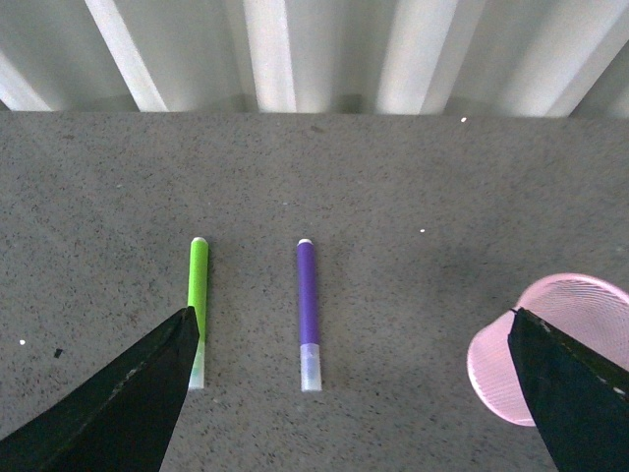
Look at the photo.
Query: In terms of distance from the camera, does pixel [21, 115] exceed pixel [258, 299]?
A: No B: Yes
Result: B: Yes
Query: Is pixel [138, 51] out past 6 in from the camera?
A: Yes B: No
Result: A: Yes
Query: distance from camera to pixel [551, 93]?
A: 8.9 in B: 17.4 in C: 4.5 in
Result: B: 17.4 in
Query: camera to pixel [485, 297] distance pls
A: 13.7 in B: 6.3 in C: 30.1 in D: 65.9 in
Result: A: 13.7 in
